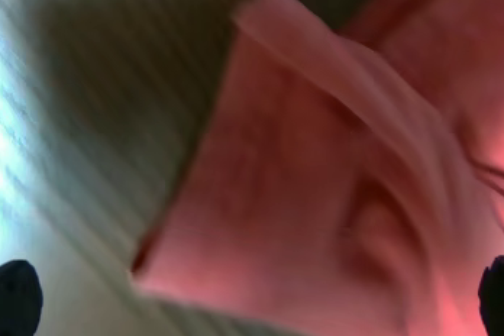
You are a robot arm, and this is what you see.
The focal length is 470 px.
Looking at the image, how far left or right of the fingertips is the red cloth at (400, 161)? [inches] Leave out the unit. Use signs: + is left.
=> -1.9
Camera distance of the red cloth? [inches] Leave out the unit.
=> 6.4
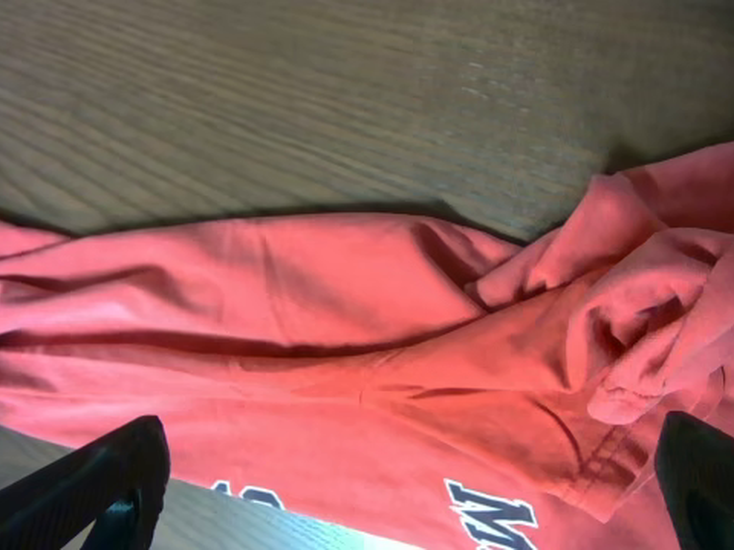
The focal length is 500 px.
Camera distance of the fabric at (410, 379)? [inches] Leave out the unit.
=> 9.2
